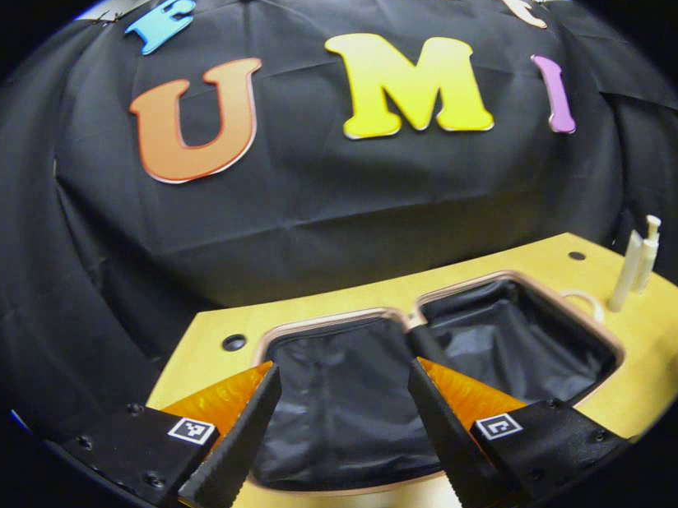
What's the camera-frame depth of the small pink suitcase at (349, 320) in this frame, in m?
Around 0.371 m.
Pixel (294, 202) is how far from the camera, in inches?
Around 19.4 in.
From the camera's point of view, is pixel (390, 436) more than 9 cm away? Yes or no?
Yes.
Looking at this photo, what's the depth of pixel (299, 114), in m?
Around 0.431 m.
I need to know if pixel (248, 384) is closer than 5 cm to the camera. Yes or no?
No.
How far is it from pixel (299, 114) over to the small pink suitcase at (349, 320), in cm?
Around 43.0 cm.
